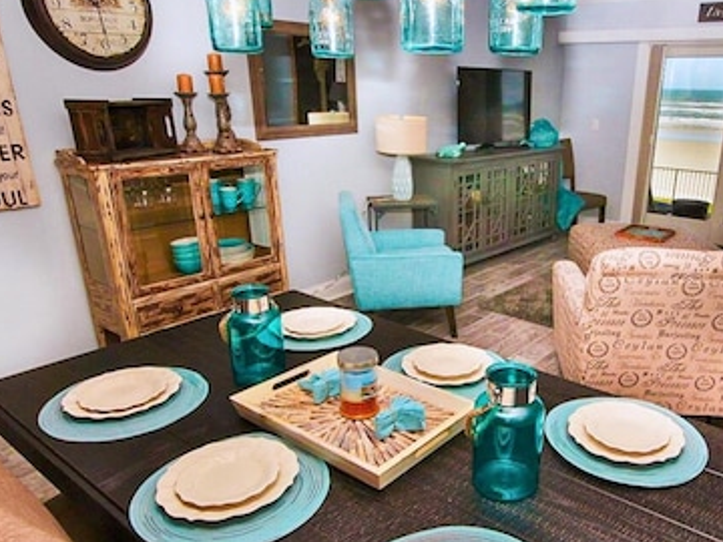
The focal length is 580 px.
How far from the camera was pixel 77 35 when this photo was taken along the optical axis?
2.98m

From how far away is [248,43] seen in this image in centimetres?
189

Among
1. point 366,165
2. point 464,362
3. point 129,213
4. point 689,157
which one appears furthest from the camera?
point 689,157

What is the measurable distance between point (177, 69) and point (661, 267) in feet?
8.75

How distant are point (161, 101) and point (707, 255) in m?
2.50

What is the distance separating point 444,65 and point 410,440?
4210 millimetres

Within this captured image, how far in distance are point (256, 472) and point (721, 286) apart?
180 centimetres

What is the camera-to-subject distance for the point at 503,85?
5034mm

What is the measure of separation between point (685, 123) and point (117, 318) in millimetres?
5173

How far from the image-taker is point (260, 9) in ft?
6.19

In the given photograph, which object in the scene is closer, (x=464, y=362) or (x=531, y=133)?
(x=464, y=362)

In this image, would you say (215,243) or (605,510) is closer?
(605,510)

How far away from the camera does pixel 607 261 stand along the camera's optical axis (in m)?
2.05

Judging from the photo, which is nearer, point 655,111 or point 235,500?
point 235,500

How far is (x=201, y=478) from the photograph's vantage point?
1.12 m

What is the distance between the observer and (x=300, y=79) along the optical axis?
3.92 meters

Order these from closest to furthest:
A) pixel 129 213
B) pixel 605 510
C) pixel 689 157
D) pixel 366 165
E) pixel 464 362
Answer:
pixel 605 510 < pixel 464 362 < pixel 129 213 < pixel 366 165 < pixel 689 157

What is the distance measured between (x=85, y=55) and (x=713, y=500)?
314 centimetres

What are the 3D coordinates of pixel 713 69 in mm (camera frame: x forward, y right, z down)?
(5000, 3309, -1910)

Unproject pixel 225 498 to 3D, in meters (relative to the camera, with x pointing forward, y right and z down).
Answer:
(1.05, -0.23, 0.40)

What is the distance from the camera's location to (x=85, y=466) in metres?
1.24

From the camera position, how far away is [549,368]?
3.00 meters

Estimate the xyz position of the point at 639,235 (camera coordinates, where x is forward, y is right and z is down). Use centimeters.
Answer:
(384, 198, -26)
